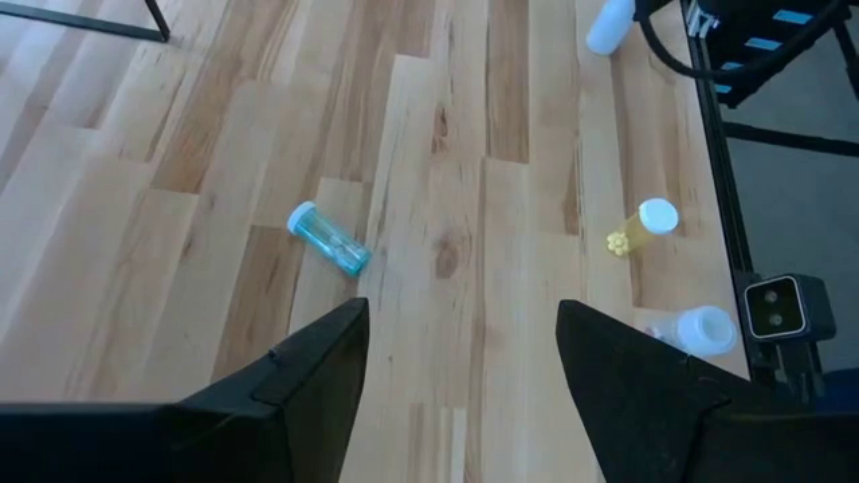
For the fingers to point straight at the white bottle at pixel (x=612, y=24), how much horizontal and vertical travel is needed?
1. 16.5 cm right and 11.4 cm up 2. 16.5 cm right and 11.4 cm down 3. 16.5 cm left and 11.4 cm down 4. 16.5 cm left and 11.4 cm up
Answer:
1
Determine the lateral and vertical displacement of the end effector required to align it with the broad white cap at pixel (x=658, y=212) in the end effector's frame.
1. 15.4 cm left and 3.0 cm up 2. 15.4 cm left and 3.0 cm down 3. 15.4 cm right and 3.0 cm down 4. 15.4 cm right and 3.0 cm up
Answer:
3
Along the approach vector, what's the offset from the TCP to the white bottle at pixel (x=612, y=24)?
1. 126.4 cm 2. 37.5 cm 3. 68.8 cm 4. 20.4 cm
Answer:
2
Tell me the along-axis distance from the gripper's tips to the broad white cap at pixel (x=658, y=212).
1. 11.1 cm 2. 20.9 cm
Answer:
2
